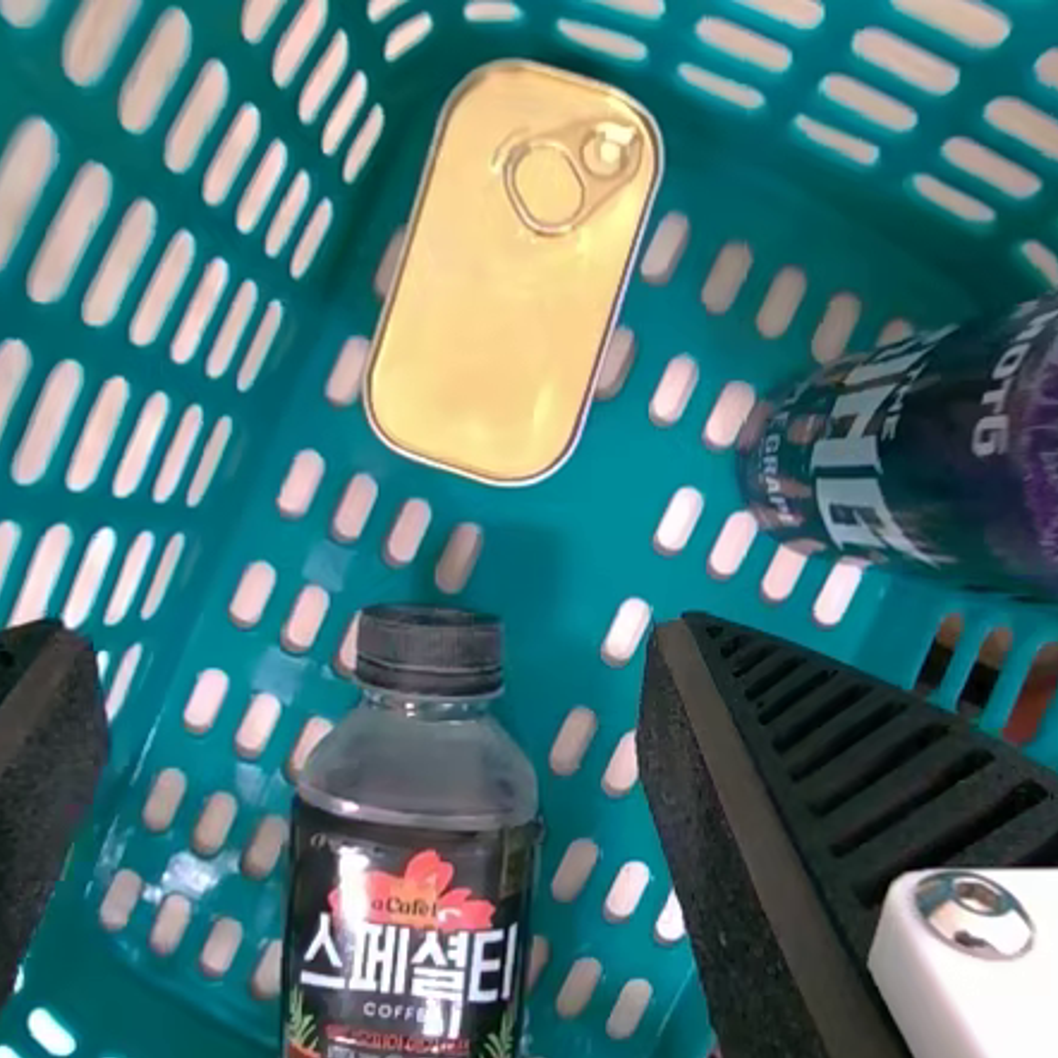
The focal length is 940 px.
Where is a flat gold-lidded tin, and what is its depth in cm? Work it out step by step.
Position in the image: (515, 269)
Opposite edges: (453, 472), (571, 73)
Span in pixels = √((571 − 453)² + (472 − 73)²) = 416 px
Actual span ≈ 10.2 cm
Distance from the camera = focal length × actual span ÷ span in pixels = 940 × 10.2 ÷ 416 = 23.0 cm
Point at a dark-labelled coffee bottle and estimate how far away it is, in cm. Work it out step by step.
Position in the image: (408, 922)
Opposite edges: (290, 873), (526, 891)
Span in pixels = √((526 − 290)² + (891 − 873)²) = 237 px
Actual span ≈ 5.9 cm
Distance from the camera = focal length × actual span ÷ span in pixels = 940 × 5.9 ÷ 237 = 23.4 cm
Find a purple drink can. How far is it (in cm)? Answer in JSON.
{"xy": [987, 446], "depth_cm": 14.7}
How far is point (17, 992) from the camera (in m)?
0.269
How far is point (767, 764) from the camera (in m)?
0.091
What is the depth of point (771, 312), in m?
0.278
